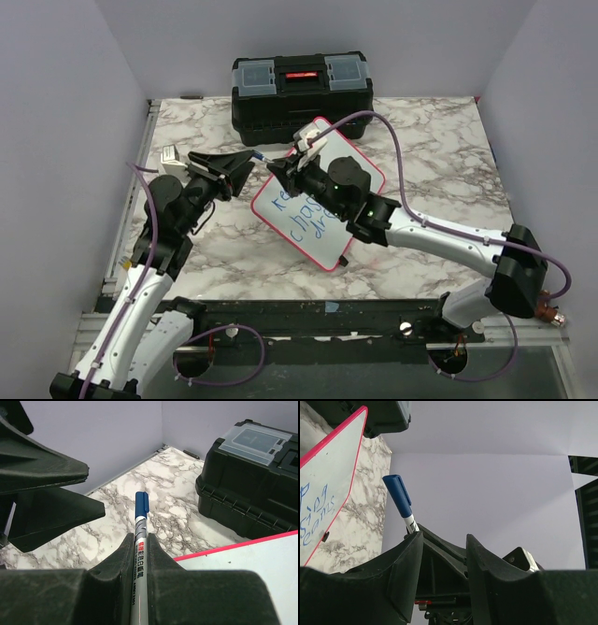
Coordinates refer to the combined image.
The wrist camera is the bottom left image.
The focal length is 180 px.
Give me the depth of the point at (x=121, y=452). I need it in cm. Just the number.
69.4
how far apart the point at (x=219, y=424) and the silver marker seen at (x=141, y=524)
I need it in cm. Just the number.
56.6
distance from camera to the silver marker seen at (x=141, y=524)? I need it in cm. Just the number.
15.3
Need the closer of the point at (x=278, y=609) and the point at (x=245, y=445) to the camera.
point at (x=278, y=609)
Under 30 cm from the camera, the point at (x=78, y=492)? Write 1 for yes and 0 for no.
0
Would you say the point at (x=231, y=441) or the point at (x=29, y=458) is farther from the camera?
point at (x=231, y=441)
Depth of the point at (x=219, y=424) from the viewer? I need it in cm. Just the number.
58.1
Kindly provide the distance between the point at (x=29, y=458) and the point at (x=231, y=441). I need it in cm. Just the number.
39.7
